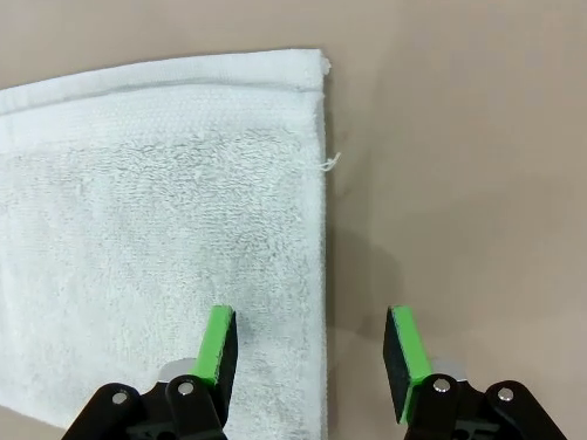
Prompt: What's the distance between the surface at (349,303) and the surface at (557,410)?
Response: My estimate is 112 mm.

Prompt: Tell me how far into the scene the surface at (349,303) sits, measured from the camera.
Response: Close to 158 mm.

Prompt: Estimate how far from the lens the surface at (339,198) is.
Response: Somewhere near 151 mm.

